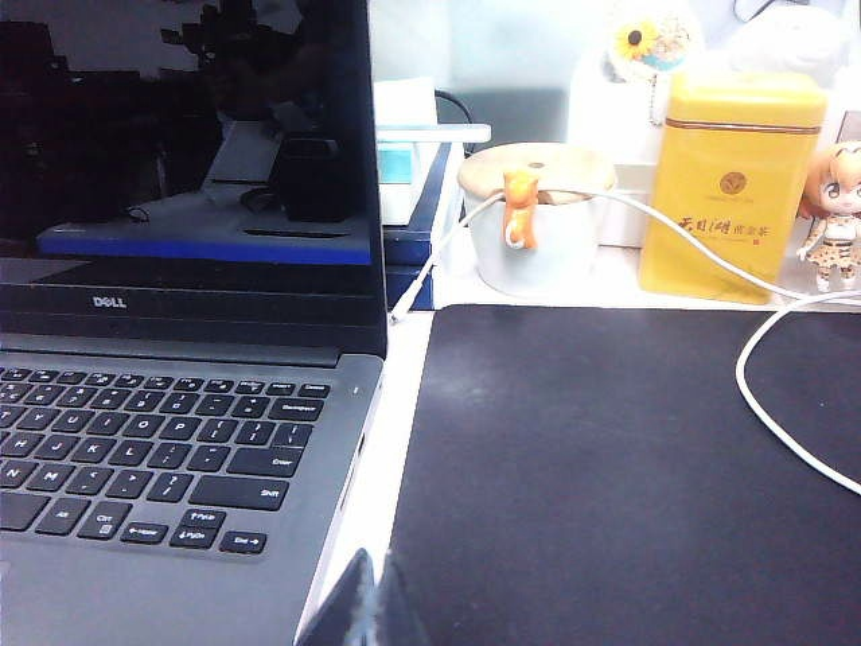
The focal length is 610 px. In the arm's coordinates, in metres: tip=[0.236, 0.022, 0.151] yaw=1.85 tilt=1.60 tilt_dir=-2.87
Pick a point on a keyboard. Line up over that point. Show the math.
Keyboard: at (105, 451)
Spot straight below the gripper: below the picture
Gap right in the picture ≈ -0.152 m
Gap up in the picture ≈ 0.150 m
Picture right, in the arm's axes = (cos(yaw), sin(yaw)) = (cos(1.85), sin(1.85)) = (-0.276, 0.961)
Picture up, in the arm's axes = (-sin(yaw), cos(yaw)) = (-0.961, -0.276)
Move = gap right × picture right + gap up × picture up = -0.152 × (-0.276, 0.961) + 0.150 × (-0.961, -0.276) = (-0.102, -0.187) m
New position = tip + move = (0.236, 0.022) + (-0.102, -0.187) = (0.134, -0.165) m
Length of the move = √((-0.102)² + (-0.187)²) = 0.213 m
Lined up to begin with (within 0.02 m)? 0.213 ≥ 0.02, so no
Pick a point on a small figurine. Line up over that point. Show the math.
Small figurine: at (832, 189)
Spot straight below the gripper: below the picture
Gap right in the picture ≈ 0.245 m
Gap up in the picture ≈ 0.310 m
Picture right, in the arm's axes = (cos(yaw), sin(yaw)) = (cos(1.85), sin(1.85)) = (-0.276, 0.961)
Picture up, in the arm's axes = (-sin(yaw), cos(yaw)) = (-0.961, -0.276)
Move = gap right × picture right + gap up × picture up = 0.245 × (-0.276, 0.961) + 0.310 × (-0.961, -0.276) = (-0.366, 0.150) m
New position = tip + move = (0.236, 0.022) + (-0.366, 0.150) = (-0.130, 0.172) m
Length of the move = √((-0.366)² + 0.150²) = 0.396 m
Lined up to begin with (within 0.02 m)? 0.396 ≥ 0.02, so no
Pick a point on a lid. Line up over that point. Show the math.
Lid: at (560, 164)
Spot straight below the gripper: below the picture
Gap right in the picture ≈ 0.083 m
Gap up in the picture ≈ 0.343 m
Picture right, in the arm's axes = (cos(yaw), sin(yaw)) = (cos(1.85), sin(1.85)) = (-0.276, 0.961)
Picture up, in the arm's axes = (-sin(yaw), cos(yaw)) = (-0.961, -0.276)
Move = gap right × picture right + gap up × picture up = 0.083 × (-0.276, 0.961) + 0.343 × (-0.961, -0.276) = (-0.353, -0.015) m
New position = tip + move = (0.236, 0.022) + (-0.353, -0.015) = (-0.117, 0.007) m
Length of the move = √((-0.353)² + (-0.015)²) = 0.353 m
Lined up to begin with (within 0.02 m)? 0.353 ≥ 0.02, so no
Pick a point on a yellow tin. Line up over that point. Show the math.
Yellow tin: at (740, 133)
Spot straight below the gripper: below the picture
Gap right in the picture ≈ 0.177 m
Gap up in the picture ≈ 0.300 m
Picture right, in the arm's axes = (cos(yaw), sin(yaw)) = (cos(1.85), sin(1.85)) = (-0.276, 0.961)
Picture up, in the arm's axes = (-sin(yaw), cos(yaw)) = (-0.961, -0.276)
Move = gap right × picture right + gap up × picture up = 0.177 × (-0.276, 0.961) + 0.300 × (-0.961, -0.276) = (-0.337, 0.087) m
New position = tip + move = (0.236, 0.022) + (-0.337, 0.087) = (-0.101, 0.109) m
Length of the move = √((-0.337)² + 0.087²) = 0.348 m
Lined up to begin with (within 0.02 m)? 0.348 ≥ 0.02, so no
